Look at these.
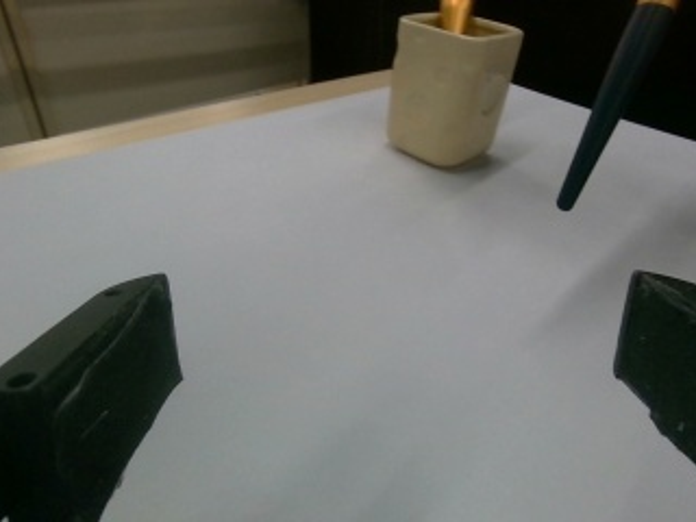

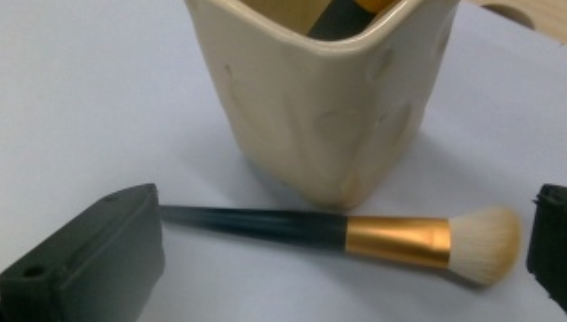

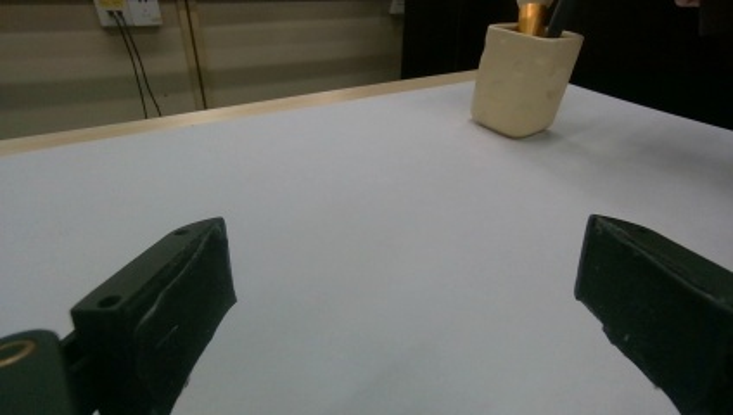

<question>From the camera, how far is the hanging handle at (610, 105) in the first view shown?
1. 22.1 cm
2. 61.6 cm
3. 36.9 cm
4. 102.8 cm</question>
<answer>1</answer>
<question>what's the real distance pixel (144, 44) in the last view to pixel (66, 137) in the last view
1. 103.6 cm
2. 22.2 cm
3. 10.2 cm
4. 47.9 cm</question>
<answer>1</answer>
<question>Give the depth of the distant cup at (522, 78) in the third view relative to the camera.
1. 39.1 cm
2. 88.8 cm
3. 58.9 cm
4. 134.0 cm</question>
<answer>1</answer>
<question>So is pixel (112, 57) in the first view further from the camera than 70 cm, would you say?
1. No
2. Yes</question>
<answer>2</answer>
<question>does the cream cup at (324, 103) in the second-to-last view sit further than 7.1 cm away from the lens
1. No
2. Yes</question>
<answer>2</answer>
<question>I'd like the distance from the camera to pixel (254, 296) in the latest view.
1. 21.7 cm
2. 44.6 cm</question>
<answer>1</answer>
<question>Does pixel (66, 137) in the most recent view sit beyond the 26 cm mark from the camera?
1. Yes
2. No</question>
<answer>1</answer>
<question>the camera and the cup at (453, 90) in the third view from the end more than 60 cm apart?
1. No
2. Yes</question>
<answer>1</answer>
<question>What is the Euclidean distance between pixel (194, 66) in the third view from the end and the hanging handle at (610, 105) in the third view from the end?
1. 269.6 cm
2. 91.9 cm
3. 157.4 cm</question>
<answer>3</answer>
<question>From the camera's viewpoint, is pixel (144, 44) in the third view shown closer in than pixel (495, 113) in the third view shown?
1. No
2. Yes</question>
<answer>1</answer>
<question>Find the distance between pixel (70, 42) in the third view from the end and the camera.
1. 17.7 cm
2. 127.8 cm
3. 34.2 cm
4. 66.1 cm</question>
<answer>2</answer>
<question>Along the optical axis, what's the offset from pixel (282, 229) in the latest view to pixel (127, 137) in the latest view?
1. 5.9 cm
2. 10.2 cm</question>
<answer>2</answer>
